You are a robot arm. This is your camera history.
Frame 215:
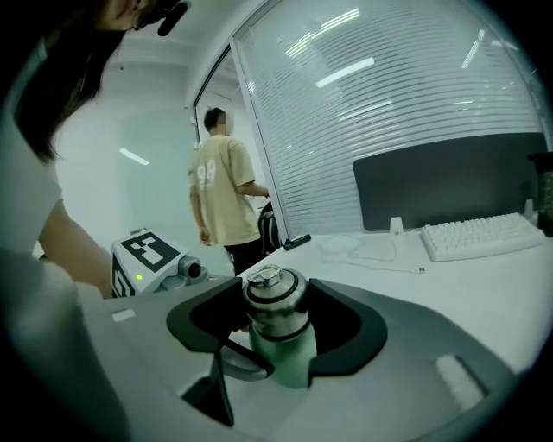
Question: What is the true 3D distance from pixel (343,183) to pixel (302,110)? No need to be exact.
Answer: 14 inches

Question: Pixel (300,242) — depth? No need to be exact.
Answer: 19 inches

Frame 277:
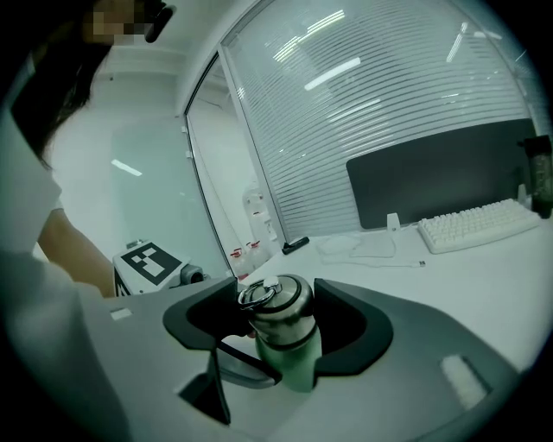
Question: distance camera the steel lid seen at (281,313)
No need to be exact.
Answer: 3 inches

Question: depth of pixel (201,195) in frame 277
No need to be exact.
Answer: 49 inches

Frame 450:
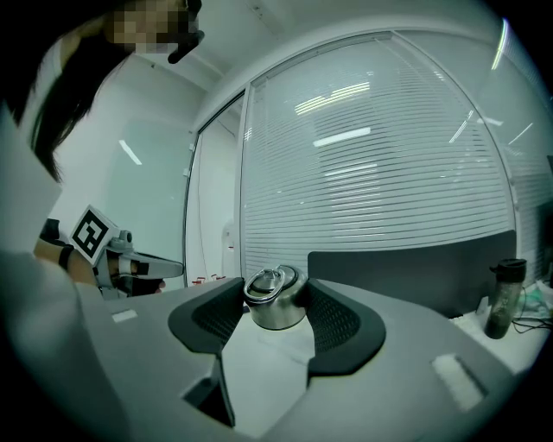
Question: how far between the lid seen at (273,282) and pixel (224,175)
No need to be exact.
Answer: 87 inches

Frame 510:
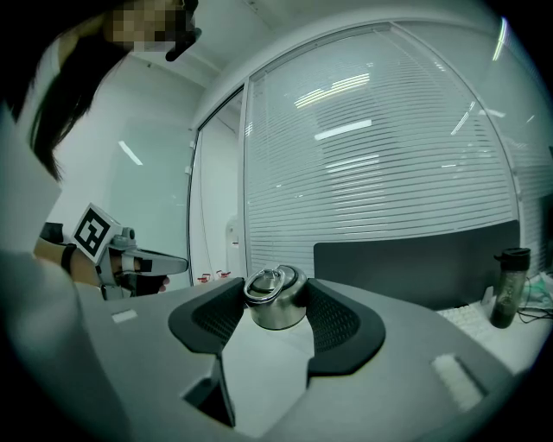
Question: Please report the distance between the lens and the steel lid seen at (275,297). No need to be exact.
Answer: 3 inches

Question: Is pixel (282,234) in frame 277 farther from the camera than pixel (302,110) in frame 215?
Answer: Yes

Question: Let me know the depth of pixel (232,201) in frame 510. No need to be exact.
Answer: 80 inches

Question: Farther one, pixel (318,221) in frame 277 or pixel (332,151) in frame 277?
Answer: Pixel (318,221) in frame 277

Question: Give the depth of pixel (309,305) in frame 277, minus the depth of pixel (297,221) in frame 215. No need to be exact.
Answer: -22 inches

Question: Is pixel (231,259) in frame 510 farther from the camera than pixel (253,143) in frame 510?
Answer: Yes

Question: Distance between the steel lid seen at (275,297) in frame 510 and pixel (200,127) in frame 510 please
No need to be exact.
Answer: 76 inches

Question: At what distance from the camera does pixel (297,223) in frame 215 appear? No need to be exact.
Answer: 25 inches

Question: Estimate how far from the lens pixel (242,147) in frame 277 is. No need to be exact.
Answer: 81 inches

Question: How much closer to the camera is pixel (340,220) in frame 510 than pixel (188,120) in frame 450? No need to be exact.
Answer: 33 inches

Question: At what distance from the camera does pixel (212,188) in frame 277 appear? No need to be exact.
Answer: 63 inches

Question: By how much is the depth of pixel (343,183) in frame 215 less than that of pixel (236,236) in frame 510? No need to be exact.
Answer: 53 inches

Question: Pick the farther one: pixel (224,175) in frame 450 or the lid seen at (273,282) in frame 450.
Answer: Pixel (224,175) in frame 450

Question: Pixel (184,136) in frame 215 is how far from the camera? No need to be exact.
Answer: 44 inches

